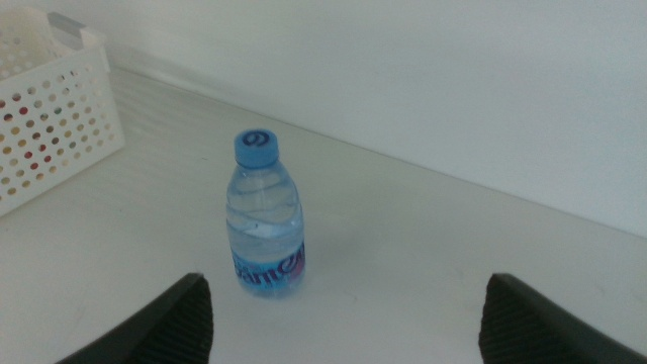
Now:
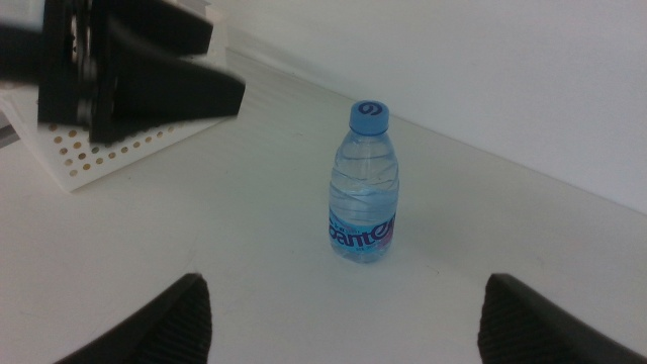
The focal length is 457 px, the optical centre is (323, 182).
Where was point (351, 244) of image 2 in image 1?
[258, 282]
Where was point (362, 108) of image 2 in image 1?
[247, 139]
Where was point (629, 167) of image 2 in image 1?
[536, 167]
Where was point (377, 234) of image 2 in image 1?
[285, 268]
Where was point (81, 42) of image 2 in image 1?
moved
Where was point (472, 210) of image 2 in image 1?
[389, 225]
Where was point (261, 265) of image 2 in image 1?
hidden
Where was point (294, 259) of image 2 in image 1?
hidden
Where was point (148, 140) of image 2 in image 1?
[25, 184]
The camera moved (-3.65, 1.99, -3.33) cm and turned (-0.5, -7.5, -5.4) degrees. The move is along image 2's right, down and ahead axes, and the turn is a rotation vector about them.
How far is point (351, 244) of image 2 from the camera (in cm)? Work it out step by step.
In image 1: (258, 282)
Lens distortion: small
With the camera's turn undone = (258, 282) rotated by (0.5, 7.5, 5.4) degrees = (309, 273)
Disparity in x = 309 - 351 = -42 px
Pixels from centre = 309 - 323 = -14 px
Depth = (focal length * move right - pixels from centre * move ahead) / disparity = (457 * (-3.65) - (-14) * (-3.33)) / (-42) = (-1668.05 - 46.62) / (-42) = -1714.67 / (-42) = 40.8 cm
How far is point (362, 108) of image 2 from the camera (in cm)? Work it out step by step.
In image 1: (247, 139)
Lens distortion: small
With the camera's turn undone = (247, 139) rotated by (0.5, 7.5, 5.4) degrees = (312, 131)
Disparity in x = 312 - 362 = -50 px
Pixels from centre = 312 - 323 = -11 px
Depth = (focal length * move right - pixels from centre * move ahead) / disparity = (457 * (-3.65) - (-11) * (-3.33)) / (-50) = (-1668.05 - 36.63) / (-50) = -1704.68 / (-50) = 34.1 cm
